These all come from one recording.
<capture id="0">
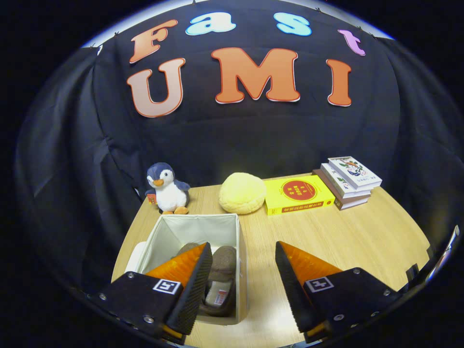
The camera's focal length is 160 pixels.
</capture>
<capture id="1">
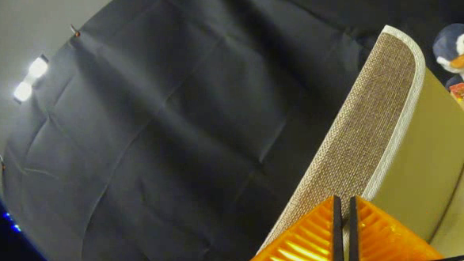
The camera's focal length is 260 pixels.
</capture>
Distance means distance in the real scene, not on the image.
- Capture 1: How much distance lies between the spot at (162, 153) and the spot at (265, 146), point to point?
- It comes to 14.3 inches.
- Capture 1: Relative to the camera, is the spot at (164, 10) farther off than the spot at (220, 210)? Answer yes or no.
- yes
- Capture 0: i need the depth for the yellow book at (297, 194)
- I'd estimate 21.0 inches.
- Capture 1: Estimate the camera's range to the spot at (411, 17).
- Estimated at 21.7 inches.
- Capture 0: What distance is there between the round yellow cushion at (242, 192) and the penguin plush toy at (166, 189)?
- Approximately 10.7 inches.
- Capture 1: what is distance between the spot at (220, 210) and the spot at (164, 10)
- They're about 36.4 inches apart.
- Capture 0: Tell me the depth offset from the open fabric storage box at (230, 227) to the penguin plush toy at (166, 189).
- My estimate is 7.5 inches.
